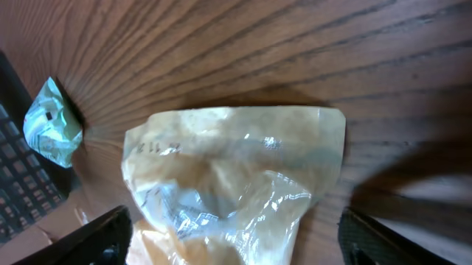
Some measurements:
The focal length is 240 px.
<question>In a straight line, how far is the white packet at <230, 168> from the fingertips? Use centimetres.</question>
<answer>2.4 cm</answer>
